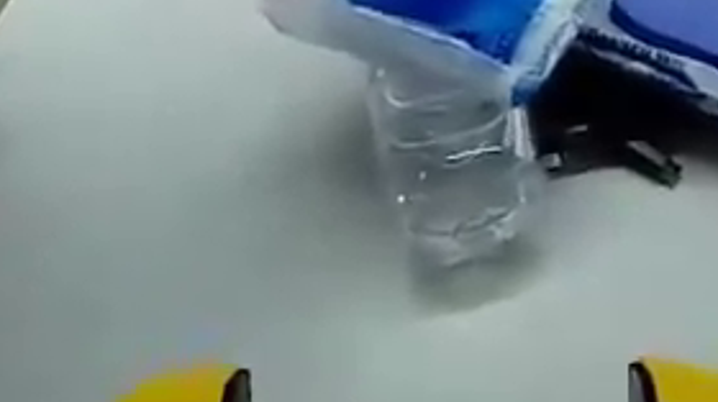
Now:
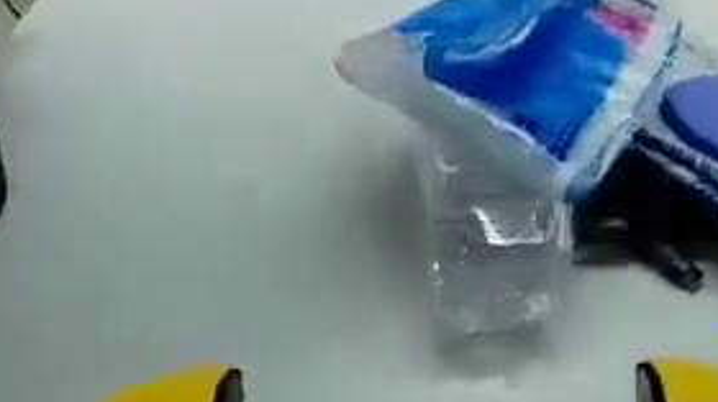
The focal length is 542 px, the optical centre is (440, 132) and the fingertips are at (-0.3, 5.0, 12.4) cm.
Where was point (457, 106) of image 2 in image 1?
[385, 26]
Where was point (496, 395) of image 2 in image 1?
[484, 323]
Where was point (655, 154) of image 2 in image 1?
[607, 54]
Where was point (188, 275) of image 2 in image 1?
[168, 263]
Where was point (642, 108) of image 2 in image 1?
[585, 8]
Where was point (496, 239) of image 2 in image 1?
[454, 158]
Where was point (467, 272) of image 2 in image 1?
[431, 197]
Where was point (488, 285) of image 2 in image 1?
[455, 208]
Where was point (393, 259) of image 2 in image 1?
[362, 207]
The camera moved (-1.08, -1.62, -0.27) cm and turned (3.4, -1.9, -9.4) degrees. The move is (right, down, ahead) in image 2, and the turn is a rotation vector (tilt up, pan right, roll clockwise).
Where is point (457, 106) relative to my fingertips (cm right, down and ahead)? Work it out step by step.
Same point in image 1: (385, 26)
Lens distortion: small
Corrected for the turn = (385, 26) rotated by (-3.4, 1.9, 9.4) degrees = (419, 53)
Disparity in y = 53 − 106 = -53 px
Pixels from centre = 53 − 132 = -79 px
Depth = (focal length × move down − pixels from centre × move ahead) ÷ disparity = (542 × (-1.62) − (-79) × (-0.27)) ÷ (-53) = (-878.04 − 21.33) ÷ (-53) = -899.37 ÷ (-53) = 17.0 cm
Right of the camera = (x − centre x) × depth ÷ focal length = (457 − 440) × 17.0 ÷ 542 = 0.5 cm
Down from the camera = (y − centre y) × depth ÷ focal length = (106 − 132) × 17.0 ÷ 542 = -0.8 cm
From the fingertips = (right, down, depth) − fingertips = (0.5, -0.8, 17.0) − (-0.3, 5.0, 12.4) = (0.8, -5.8, 4.6) cm
Between the fingers? no
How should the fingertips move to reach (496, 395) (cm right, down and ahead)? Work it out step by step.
Same point in image 1: (484, 323)
Lens distortion: too large to triangulate
Depth by eye ≈ 17.5 cm
Right of the camera ≈ 2.0 cm
Down from the camera ≈ 9.3 cm
From the fingertips = (right, down, depth) − fingertips = (2.0, 9.3, 17.5) − (-0.3, 5.0, 12.4) = (2.3, 4.3, 5.1) cm
Between the fingers? no
